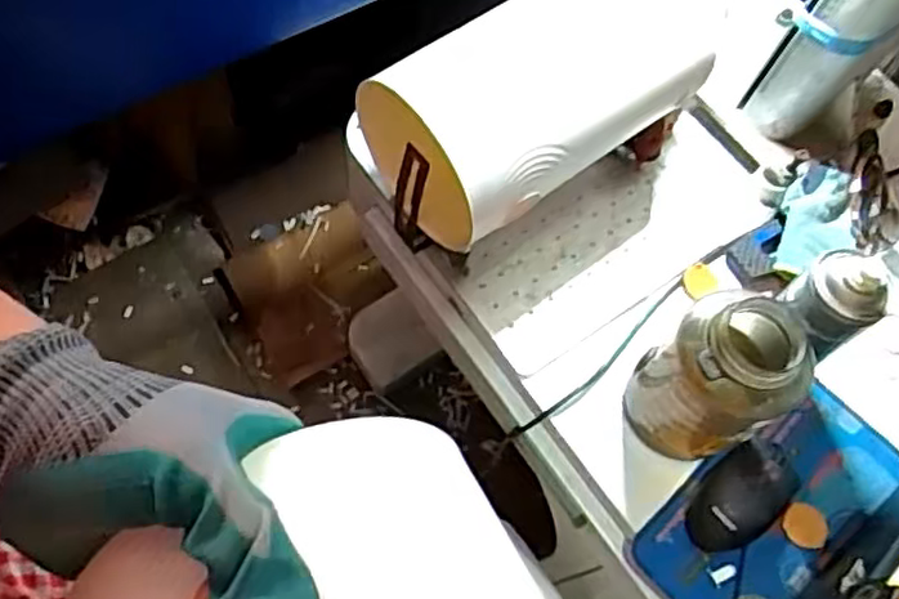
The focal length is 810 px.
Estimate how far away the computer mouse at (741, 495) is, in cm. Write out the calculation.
Edge pixels: (781, 454), (692, 544)
Physical size ≈ 11.1 cm
Size in the image = √((781 − 692)² + (544 − 454)²) = 127 px
Depth = focal length × physical size ÷ size in the image = 810 × 11.1 ÷ 127 = 70.8 cm
